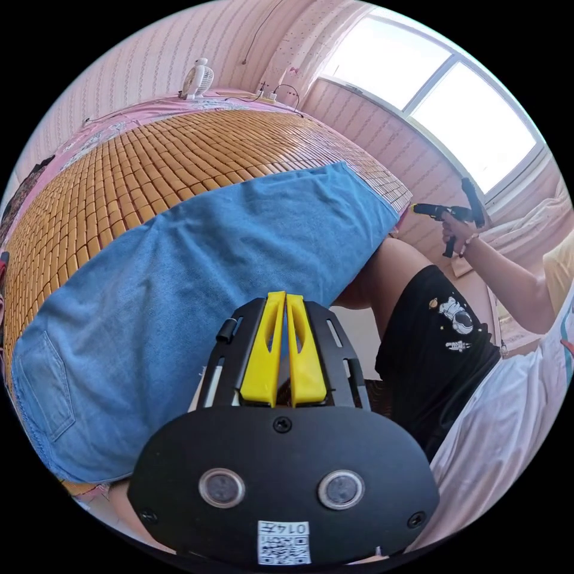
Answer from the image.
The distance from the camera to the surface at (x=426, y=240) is fifty-four inches.
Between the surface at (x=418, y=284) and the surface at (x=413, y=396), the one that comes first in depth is the surface at (x=413, y=396).
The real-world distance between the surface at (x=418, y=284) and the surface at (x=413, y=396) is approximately nine inches.
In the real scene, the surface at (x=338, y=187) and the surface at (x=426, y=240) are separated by sixty-five inches, point to point.
